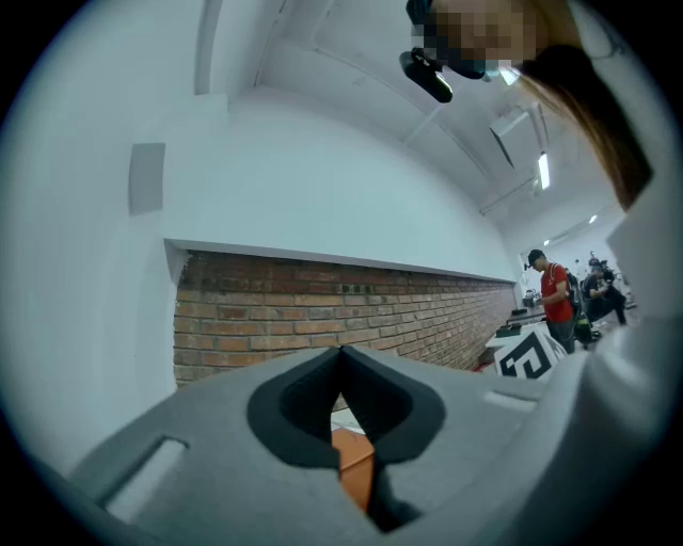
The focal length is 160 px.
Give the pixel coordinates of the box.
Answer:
[353,461]

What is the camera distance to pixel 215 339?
47.7 centimetres

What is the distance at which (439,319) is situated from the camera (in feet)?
3.564

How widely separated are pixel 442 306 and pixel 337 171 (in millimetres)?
1242

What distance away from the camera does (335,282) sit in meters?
0.786

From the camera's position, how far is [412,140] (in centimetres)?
169.5

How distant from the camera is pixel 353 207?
31.64 inches

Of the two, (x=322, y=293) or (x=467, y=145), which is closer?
(x=322, y=293)

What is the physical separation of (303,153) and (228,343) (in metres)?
0.995

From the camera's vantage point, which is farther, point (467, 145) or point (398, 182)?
point (467, 145)

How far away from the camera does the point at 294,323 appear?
0.635m

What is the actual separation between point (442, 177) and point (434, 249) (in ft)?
5.796

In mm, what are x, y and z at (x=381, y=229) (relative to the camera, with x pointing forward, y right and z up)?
(846, 219, 225)

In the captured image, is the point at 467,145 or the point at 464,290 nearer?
the point at 464,290

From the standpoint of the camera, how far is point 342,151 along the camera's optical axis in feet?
3.108

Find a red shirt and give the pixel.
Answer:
(557, 307)

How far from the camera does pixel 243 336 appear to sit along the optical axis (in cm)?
53.1

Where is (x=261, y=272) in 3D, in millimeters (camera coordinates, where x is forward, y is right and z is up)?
(639, -334, -6)

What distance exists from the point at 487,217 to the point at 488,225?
0.428 metres
